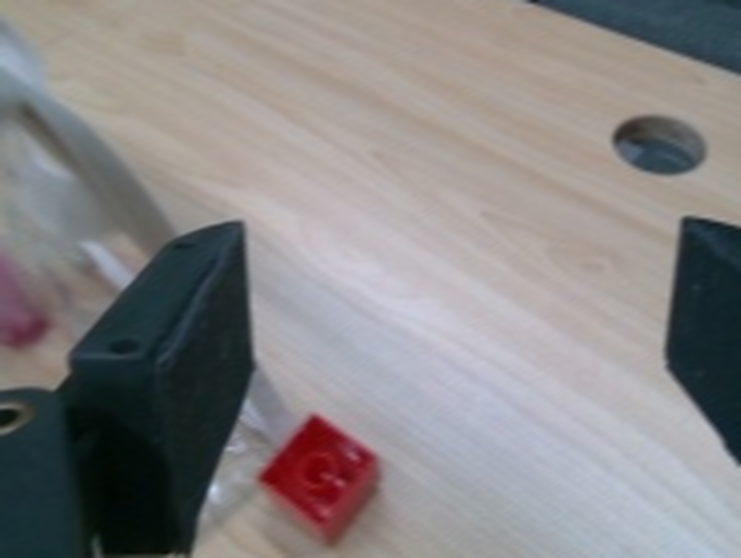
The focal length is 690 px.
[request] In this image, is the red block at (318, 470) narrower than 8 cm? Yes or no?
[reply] Yes
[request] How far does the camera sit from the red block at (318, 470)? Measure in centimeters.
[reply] 24.9 cm
